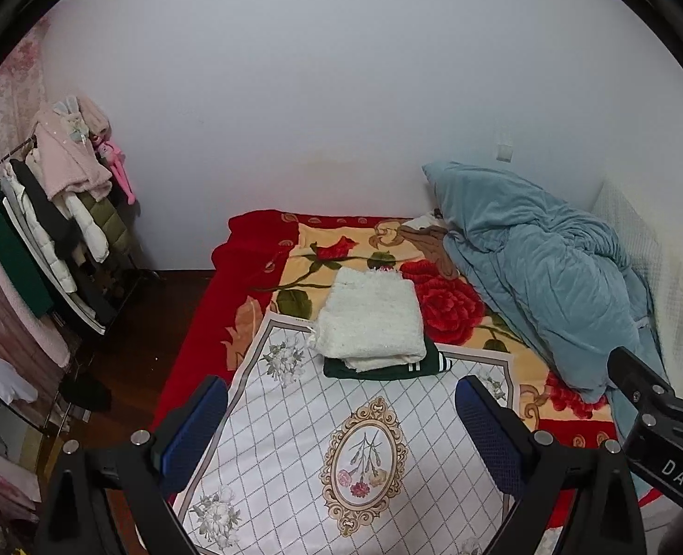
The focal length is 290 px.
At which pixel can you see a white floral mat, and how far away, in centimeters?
[338,453], 60.1 centimeters

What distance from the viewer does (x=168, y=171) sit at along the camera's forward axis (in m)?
1.296

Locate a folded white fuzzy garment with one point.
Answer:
(369, 322)

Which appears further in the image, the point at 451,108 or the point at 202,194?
the point at 202,194

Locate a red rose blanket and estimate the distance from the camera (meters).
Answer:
(449, 300), 0.970 meters

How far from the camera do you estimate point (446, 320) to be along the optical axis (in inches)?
35.95

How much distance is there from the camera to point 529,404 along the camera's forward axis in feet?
2.180

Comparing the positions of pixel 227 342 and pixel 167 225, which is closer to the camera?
pixel 227 342

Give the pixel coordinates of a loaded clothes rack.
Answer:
(45,240)

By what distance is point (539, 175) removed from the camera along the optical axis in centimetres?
107.2

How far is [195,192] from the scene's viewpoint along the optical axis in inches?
54.45

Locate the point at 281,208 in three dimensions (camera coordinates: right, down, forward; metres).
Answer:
(-0.308, -0.359, 1.415)

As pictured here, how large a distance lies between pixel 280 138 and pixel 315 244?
51.6cm

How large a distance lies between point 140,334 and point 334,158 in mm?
1534

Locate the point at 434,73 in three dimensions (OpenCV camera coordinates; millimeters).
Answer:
(368, -813, 871)

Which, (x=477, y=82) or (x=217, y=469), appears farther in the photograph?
(x=477, y=82)

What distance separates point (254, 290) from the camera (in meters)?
1.059

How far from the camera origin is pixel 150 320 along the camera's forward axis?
151.5 cm

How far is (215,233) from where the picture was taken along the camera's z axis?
157.7 cm

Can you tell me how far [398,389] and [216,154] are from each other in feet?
4.283

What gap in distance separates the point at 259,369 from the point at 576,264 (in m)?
1.081
